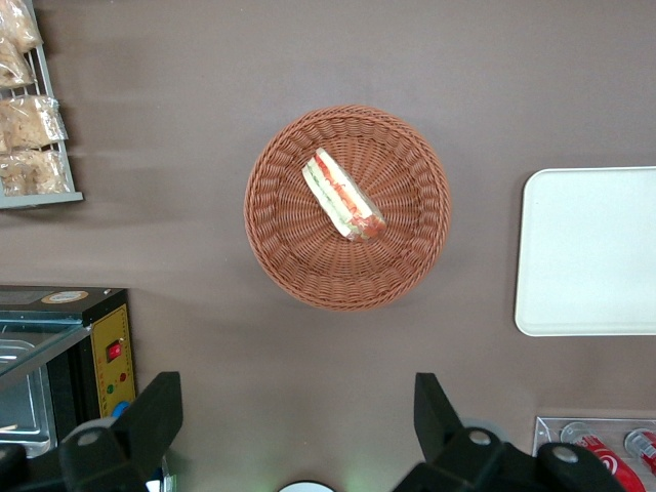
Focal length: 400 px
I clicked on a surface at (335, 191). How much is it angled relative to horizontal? 44 deg
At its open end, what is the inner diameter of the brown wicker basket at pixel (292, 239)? 10.8 inches
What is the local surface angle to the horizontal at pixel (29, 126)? 10 deg
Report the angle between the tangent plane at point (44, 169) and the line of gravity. 80 deg
